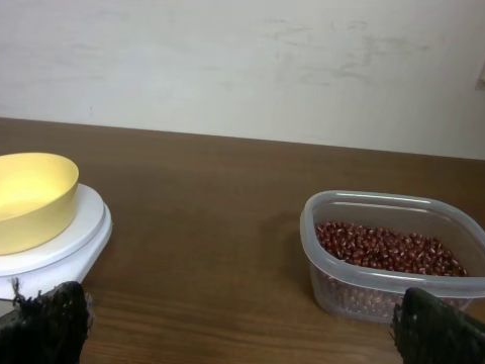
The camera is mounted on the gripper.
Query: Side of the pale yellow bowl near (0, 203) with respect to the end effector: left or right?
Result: left
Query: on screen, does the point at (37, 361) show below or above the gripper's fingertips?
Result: below
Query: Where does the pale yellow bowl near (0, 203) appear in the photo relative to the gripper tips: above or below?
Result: above
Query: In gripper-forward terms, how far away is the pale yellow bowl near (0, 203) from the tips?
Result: 21.9 centimetres
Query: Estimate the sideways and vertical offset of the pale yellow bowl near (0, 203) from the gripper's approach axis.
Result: 25.3 centimetres left, then 8.8 centimetres down
